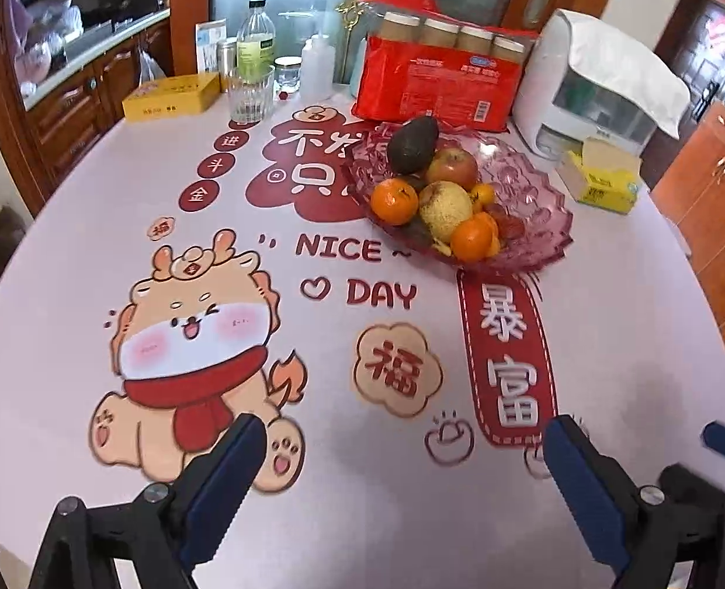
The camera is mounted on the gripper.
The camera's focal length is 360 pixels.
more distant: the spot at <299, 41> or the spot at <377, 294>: The spot at <299, 41>
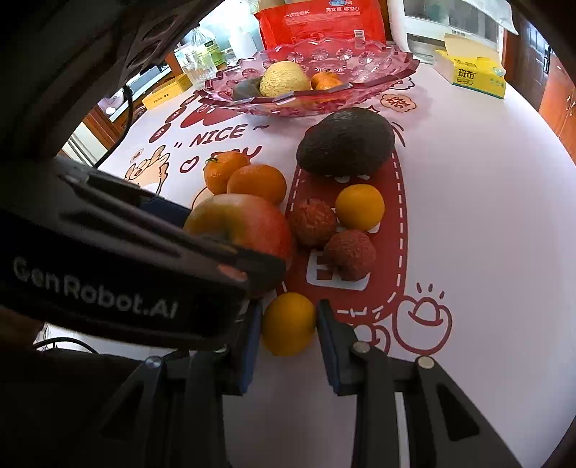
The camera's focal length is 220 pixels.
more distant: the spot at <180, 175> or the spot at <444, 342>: The spot at <180, 175>
